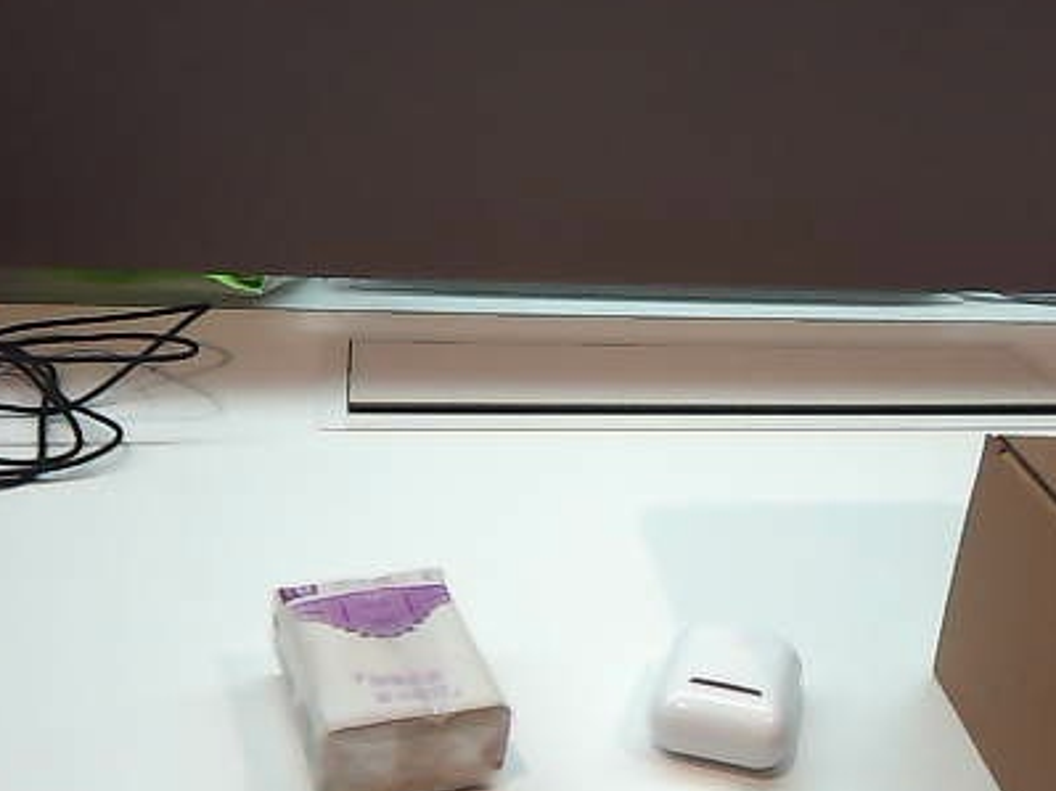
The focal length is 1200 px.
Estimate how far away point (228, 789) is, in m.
0.332
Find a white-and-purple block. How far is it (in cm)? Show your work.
Position in the image: (387, 683)
Endpoints: (292, 703), (488, 669)
Size in pixels = sqrt((488 - 292)^2 + (703 - 669)^2) = 199 px
Actual size: about 5.5 cm
Depth = focal length * actual size / size in pixels = 1200 * 5.5 / 199 = 33.2 cm
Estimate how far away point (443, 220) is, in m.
0.667
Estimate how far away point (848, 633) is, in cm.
42.5
